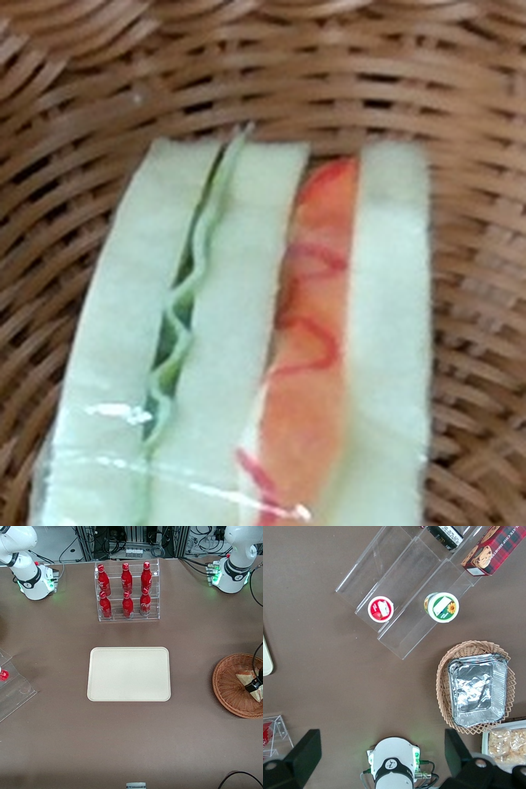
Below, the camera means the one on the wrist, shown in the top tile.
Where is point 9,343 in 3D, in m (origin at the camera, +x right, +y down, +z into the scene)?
(-0.048, 0.015, 0.193)

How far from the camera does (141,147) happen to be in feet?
0.61

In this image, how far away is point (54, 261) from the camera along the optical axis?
0.620 feet

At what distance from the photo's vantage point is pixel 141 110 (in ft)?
0.61

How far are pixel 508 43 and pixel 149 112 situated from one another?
6.3 cm

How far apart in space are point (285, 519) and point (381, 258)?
0.04 meters

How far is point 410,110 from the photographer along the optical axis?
0.18m

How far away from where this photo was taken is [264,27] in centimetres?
18.4

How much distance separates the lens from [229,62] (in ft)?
0.60

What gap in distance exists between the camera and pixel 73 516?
128 millimetres

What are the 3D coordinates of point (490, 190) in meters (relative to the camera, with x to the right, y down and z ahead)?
(0.040, -0.012, 0.183)

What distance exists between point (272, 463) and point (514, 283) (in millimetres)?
73

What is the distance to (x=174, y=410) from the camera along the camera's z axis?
136 millimetres

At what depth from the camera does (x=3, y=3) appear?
6.52 inches

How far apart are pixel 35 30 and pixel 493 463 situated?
112mm

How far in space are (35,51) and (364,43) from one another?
56mm

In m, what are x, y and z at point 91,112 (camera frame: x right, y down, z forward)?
(-0.031, -0.026, 0.187)
